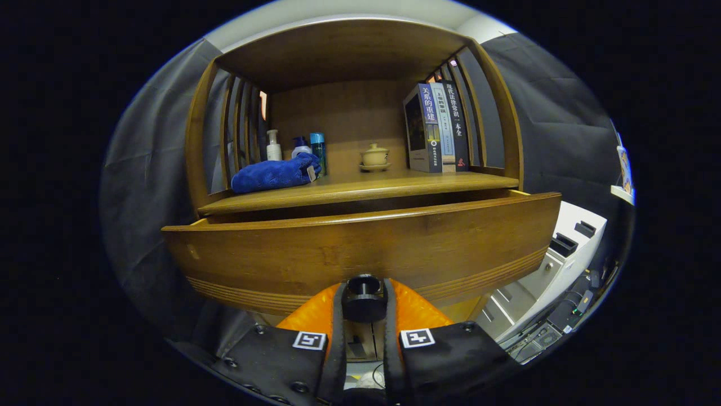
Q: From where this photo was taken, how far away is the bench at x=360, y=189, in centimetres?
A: approx. 24.2 centimetres
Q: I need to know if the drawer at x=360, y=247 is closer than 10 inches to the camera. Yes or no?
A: yes
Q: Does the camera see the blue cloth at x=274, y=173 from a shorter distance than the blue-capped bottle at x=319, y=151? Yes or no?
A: yes
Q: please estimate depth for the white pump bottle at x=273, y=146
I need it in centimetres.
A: approx. 48.2 centimetres
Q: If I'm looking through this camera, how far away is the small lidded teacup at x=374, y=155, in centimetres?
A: approx. 47.2 centimetres
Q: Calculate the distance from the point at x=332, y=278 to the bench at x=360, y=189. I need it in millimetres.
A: approx. 140 millimetres
